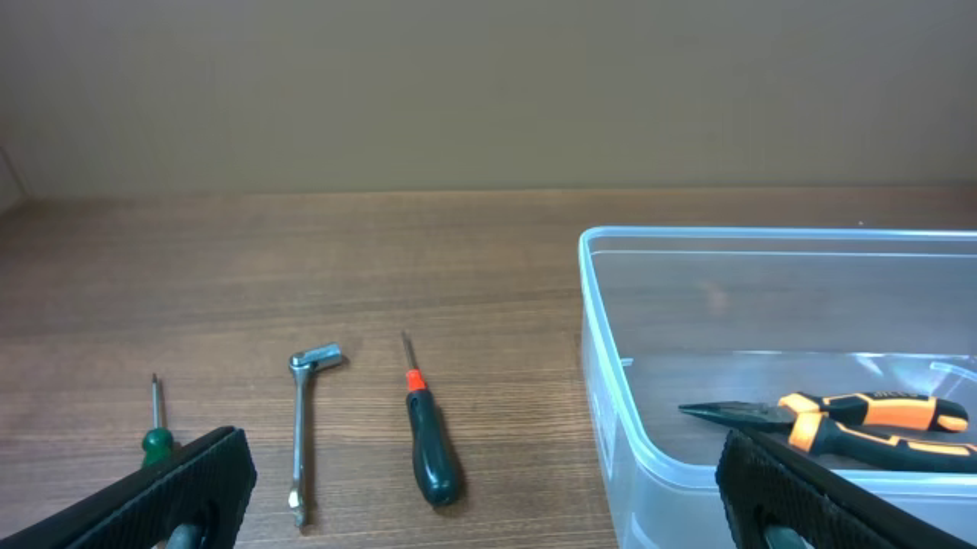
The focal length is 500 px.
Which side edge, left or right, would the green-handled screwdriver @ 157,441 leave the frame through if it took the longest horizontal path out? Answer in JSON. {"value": "right"}
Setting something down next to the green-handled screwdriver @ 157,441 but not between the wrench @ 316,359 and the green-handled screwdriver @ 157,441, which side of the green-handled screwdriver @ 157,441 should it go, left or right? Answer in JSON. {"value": "left"}
